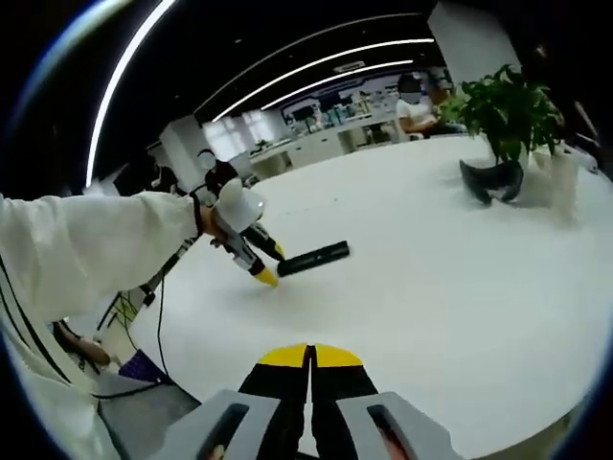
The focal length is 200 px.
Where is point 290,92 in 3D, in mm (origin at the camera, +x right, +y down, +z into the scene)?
(-390, -3447, 3538)

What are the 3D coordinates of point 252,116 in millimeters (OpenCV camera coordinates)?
(-1327, -3106, 3957)

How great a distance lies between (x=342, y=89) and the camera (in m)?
3.345

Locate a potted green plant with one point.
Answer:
(506, 110)

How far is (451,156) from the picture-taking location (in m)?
0.554

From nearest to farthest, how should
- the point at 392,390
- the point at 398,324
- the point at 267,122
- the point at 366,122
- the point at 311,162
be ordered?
the point at 392,390
the point at 398,324
the point at 366,122
the point at 311,162
the point at 267,122

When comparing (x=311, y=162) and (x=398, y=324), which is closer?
(x=398, y=324)

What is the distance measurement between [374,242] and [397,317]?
170 mm

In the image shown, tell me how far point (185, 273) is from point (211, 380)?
1.594 ft

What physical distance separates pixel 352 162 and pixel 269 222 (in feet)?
1.605

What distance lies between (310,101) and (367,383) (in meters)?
4.930

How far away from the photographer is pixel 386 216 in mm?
433

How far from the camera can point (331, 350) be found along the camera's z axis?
95 millimetres

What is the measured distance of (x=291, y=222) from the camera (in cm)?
58.9

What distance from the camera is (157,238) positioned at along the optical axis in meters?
0.243

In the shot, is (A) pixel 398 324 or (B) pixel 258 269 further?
(B) pixel 258 269

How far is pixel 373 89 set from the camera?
3.083 metres

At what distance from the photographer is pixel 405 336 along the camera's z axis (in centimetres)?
21.5
